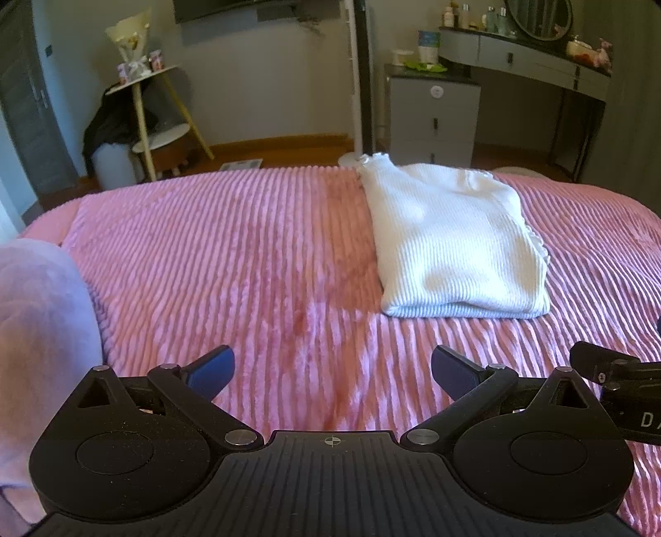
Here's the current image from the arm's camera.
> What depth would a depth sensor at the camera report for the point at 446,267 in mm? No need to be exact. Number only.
268
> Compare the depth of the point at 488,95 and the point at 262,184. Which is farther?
point at 488,95
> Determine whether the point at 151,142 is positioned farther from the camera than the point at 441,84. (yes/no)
Yes
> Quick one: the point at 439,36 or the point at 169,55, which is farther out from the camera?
point at 169,55
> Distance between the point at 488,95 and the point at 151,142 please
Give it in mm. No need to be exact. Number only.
1945
